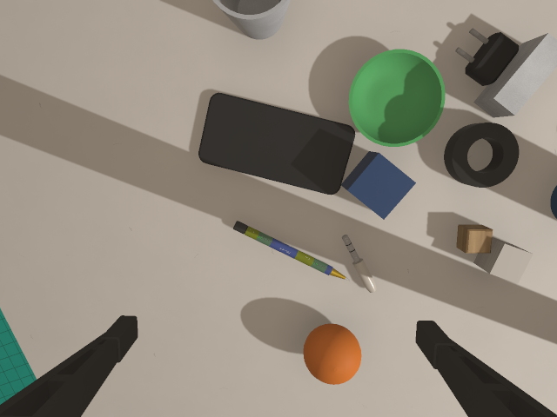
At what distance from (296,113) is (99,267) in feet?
0.851

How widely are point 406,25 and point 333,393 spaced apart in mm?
380

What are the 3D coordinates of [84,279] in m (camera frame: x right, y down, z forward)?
(-0.207, 0.076, 0.413)

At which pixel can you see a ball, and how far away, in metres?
(332, 354), 0.365 metres

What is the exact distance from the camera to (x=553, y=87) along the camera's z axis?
0.371m

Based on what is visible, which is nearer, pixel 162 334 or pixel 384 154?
pixel 384 154

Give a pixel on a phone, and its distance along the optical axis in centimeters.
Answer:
[276, 143], 37.6 centimeters

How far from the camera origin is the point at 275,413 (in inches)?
17.19

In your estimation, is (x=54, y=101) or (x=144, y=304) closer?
(x=54, y=101)

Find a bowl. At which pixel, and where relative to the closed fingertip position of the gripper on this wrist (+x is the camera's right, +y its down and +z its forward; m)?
(397, 97), offset (0.112, -0.148, 0.225)

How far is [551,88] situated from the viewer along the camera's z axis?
1.218 ft

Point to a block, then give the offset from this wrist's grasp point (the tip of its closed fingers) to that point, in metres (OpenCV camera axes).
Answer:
[378,183], offset (0.088, -0.066, 0.202)

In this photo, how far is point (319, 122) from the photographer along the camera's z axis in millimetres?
372

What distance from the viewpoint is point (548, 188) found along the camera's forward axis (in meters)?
0.388

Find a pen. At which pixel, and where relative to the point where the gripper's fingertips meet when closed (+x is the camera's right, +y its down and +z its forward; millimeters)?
(287, 250), offset (10, -3, 248)

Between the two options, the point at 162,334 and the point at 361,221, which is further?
the point at 162,334

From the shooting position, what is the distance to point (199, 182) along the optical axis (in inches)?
15.44

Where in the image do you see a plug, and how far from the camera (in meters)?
[360,267], 0.393 meters

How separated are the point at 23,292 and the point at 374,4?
461mm

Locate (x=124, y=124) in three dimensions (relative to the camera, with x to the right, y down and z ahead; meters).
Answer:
(-0.152, -0.083, 0.383)

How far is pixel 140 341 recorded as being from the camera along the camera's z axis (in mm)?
424

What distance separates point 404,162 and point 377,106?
60mm

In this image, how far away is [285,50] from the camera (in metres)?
0.369
